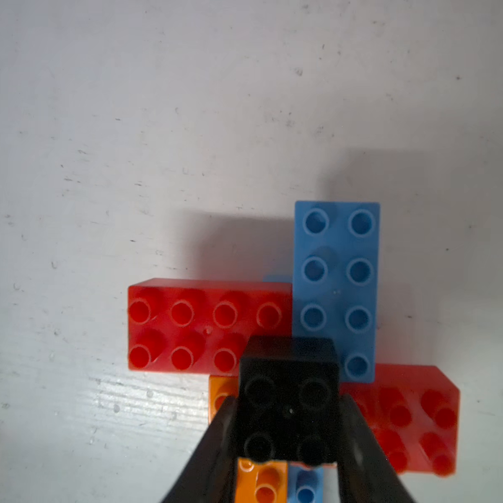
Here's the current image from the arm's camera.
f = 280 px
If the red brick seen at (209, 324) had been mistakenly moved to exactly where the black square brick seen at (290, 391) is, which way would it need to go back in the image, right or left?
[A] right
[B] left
B
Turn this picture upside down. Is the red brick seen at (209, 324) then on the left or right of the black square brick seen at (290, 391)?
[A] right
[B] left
A
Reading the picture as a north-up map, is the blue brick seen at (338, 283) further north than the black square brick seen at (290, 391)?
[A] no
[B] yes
B
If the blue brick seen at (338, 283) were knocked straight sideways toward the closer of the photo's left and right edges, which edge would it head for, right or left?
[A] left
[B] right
B
